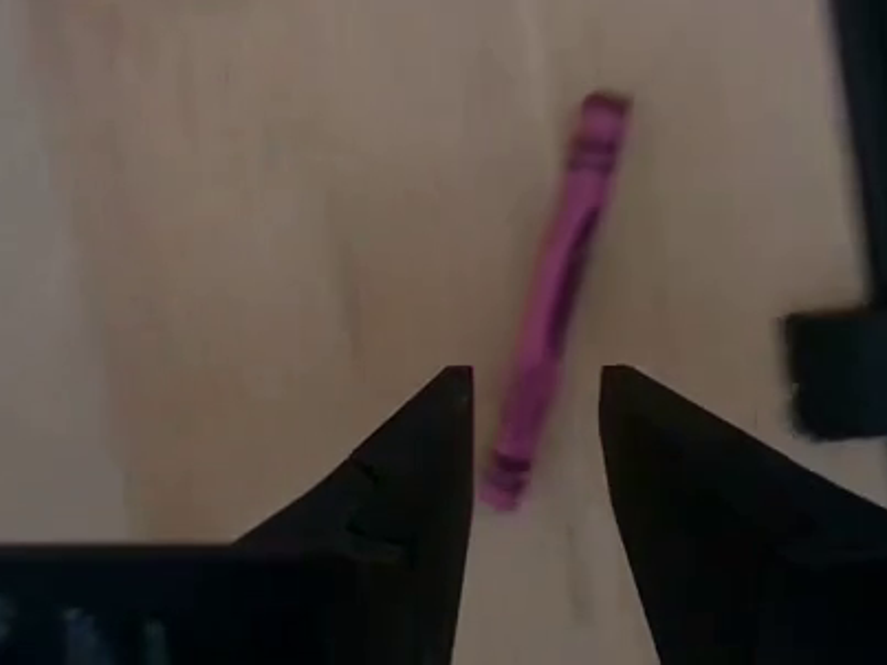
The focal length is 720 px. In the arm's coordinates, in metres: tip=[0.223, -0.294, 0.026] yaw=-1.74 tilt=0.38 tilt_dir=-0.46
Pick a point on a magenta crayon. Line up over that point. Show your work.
Magenta crayon: pixel (553, 291)
Spot straight below the gripper: (515, 376)
Error right in the picture ≈ 0.007 m
Error up in the picture ≈ 0.016 m
Picture right, in the arm's axes = (cos(yaw), sin(yaw)) = (cos(-1.74), sin(-1.74)) = (-0.168, -0.986)
Picture up, in the arm's axes = (-sin(yaw), cos(yaw)) = (0.986, -0.168)
Move = error right · picture right + error up · picture up = 0.007 · (-0.168, -0.986) + 0.016 · (0.986, -0.168) = (0.015, -0.010) m
New position = tip + move = (0.223, -0.294) + (0.015, -0.010) = (0.238, -0.304) m
Length of the move = √(0.015² + (-0.010)²) = 0.018 m
Already lined up (within 0.02 m)? 0.018 < 0.02, so yes
